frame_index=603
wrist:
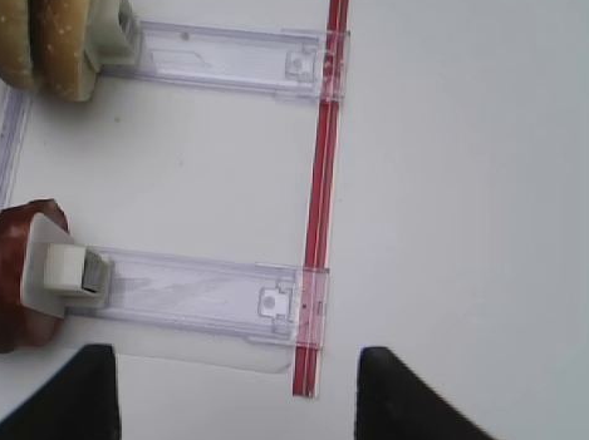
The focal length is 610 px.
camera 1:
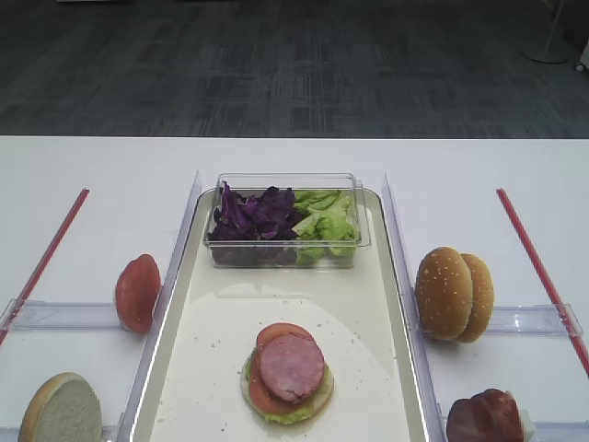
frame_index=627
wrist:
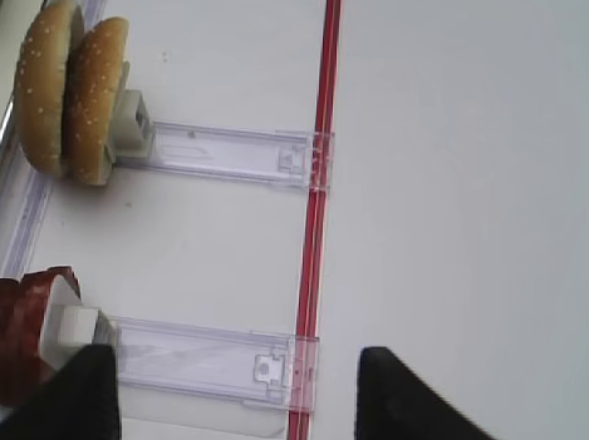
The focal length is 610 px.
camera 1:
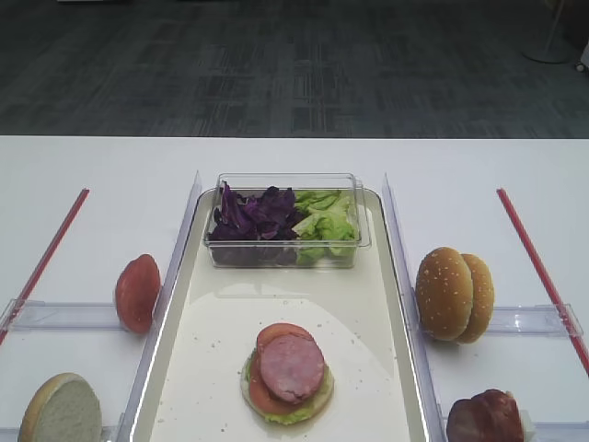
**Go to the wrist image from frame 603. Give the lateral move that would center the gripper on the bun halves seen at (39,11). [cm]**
8.2 cm left

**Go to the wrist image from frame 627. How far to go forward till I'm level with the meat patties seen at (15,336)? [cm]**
Approx. 13.1 cm

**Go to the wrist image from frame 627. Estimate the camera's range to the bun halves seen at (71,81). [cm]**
Approx. 31.3 cm

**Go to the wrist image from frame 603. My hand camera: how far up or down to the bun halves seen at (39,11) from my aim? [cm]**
6.2 cm up

